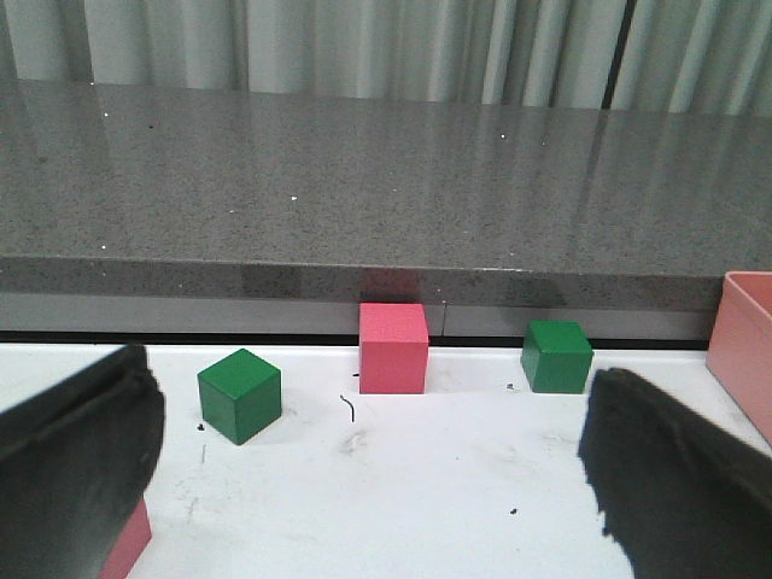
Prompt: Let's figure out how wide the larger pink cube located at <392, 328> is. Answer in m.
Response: 0.058 m

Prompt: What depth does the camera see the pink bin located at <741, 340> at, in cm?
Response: 53.5 cm

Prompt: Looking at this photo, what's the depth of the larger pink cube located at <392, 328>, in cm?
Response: 52.2 cm

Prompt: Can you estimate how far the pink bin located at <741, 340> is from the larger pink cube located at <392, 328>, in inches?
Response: 12.3 in

